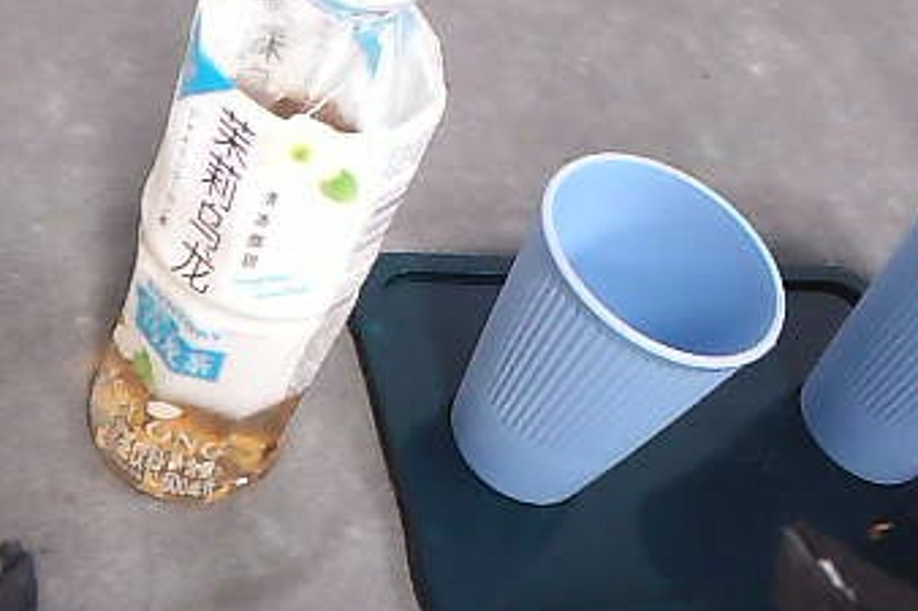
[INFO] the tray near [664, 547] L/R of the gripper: right
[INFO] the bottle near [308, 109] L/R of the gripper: left
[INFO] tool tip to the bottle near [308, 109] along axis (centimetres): 16.4
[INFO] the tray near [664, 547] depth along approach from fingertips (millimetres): 273
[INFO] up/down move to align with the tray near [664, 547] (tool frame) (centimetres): 17.4 down
